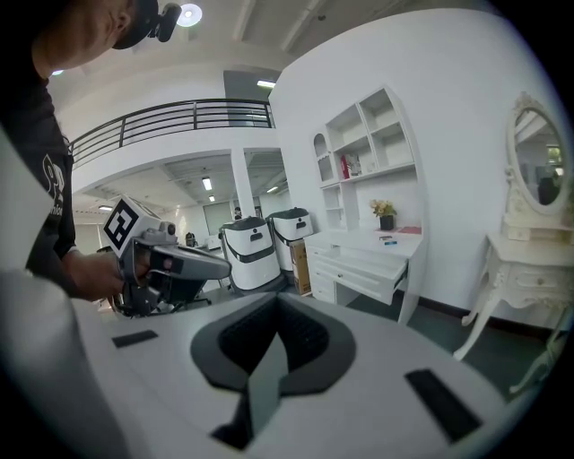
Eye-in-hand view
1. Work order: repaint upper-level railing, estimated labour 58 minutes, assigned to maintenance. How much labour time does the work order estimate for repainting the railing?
The work order estimates 58 minutes of labour.
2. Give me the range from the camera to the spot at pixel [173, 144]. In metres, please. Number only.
1.68
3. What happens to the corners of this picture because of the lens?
They go dark
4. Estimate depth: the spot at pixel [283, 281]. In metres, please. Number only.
1.85
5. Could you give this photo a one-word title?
Workspace
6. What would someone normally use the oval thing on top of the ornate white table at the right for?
It is a mirror, used for looking at your own reflection.
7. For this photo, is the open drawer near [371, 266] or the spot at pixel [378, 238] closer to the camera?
open drawer near [371, 266]
